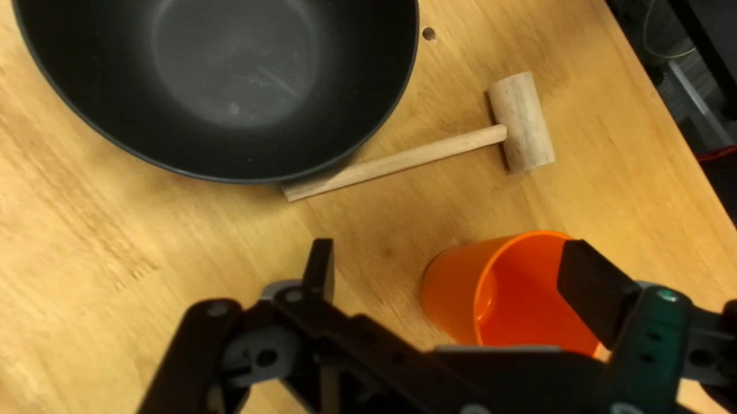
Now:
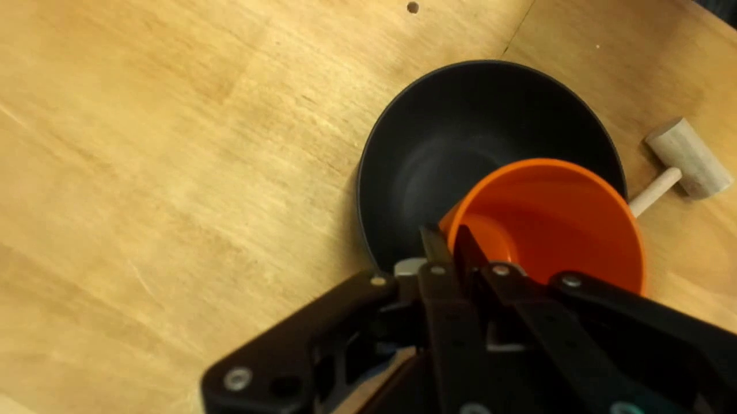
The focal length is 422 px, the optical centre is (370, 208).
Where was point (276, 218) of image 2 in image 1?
out of view
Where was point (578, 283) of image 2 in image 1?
on the gripper
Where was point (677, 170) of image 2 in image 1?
[504, 128]
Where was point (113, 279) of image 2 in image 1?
out of view
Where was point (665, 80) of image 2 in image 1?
[537, 47]
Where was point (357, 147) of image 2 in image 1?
out of view
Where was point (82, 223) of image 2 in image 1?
out of view
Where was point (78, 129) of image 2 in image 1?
out of view
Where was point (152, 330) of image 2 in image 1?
out of view
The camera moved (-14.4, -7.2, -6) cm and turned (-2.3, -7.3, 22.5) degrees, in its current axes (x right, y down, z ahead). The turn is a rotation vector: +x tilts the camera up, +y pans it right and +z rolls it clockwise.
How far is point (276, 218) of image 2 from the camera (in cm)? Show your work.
Match in image 1: out of view, so can't triangulate
Depth ≈ 30.3 cm
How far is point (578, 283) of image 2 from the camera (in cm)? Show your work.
Match in image 1: it moves with the camera, so can't triangulate
Depth ≈ 11.9 cm
